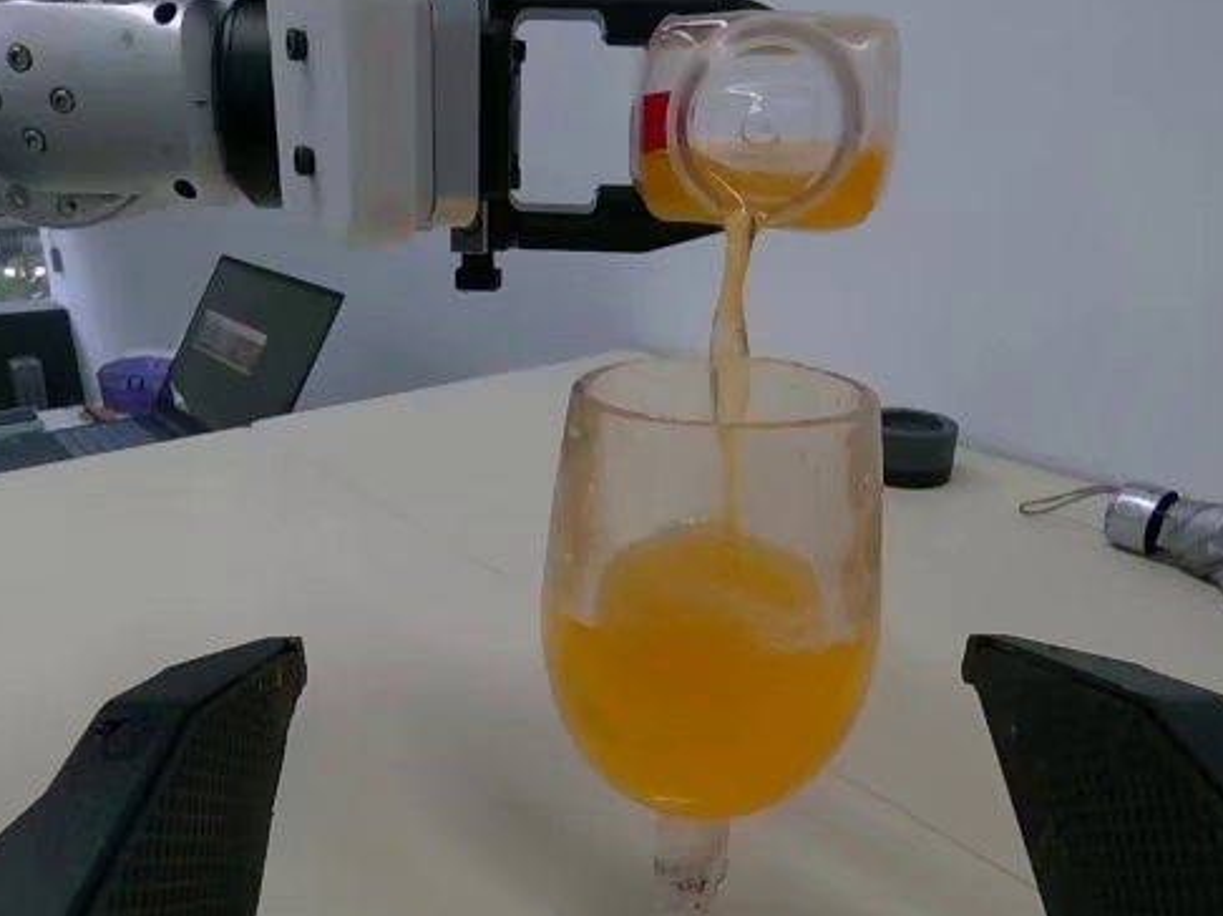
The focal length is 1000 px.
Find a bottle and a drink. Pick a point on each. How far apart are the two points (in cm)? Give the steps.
Bottle: pixel (763, 109), depth ≈ 18.0 cm
Drink: pixel (708, 693), depth ≈ 18.1 cm
Gap across the image ≈ 10.7 cm
Depth gap = 18.1 - 18.0 = 0.1 cm
Total distance = √(gap across the image² + depth gap²) = √(10.7² + 0.1²) = 10.7 cm
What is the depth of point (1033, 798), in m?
0.091
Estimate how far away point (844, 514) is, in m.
0.178
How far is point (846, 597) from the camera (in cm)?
18.2
